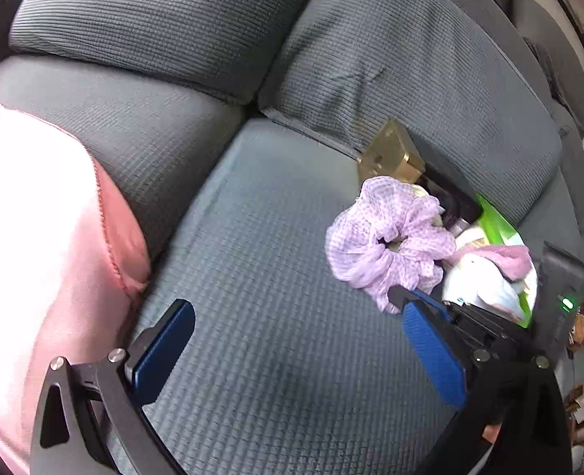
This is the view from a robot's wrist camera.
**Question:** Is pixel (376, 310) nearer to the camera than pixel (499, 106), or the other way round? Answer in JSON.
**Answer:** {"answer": "pixel (376, 310)"}

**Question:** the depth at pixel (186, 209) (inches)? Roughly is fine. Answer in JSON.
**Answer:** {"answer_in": 8}

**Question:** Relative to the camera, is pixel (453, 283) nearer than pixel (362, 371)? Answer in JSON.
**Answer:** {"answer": false}

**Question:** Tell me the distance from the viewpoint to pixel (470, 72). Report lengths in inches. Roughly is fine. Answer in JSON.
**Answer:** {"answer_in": 11}

